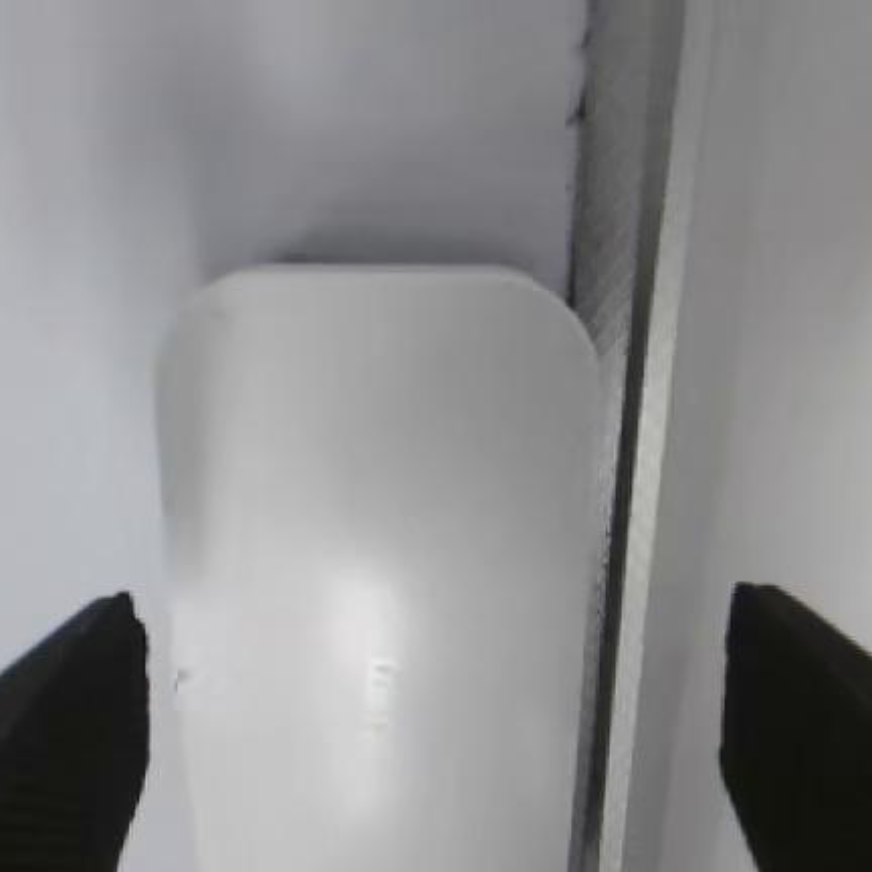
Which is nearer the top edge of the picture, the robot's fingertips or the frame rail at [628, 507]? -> The frame rail at [628, 507] is nearer the top of the picture than the robot's fingertips.
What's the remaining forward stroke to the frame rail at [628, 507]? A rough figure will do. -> 5 centimetres.
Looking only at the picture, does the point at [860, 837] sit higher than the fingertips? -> No.
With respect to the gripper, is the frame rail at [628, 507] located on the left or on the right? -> Right, no doubt.
